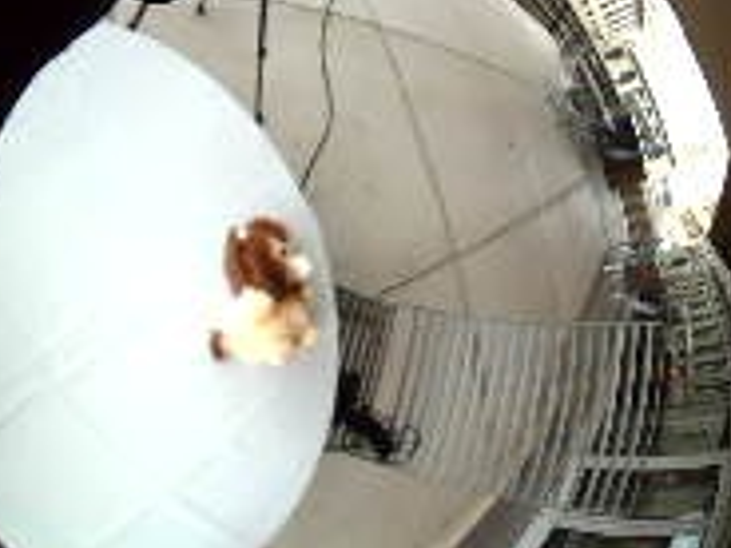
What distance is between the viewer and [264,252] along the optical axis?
0.847 ft

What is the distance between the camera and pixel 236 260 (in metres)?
0.258

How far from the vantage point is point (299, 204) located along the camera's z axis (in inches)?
13.58

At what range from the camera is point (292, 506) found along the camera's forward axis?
31.5 cm

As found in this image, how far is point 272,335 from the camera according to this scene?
0.252 metres

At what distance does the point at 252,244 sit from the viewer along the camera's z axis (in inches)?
10.18
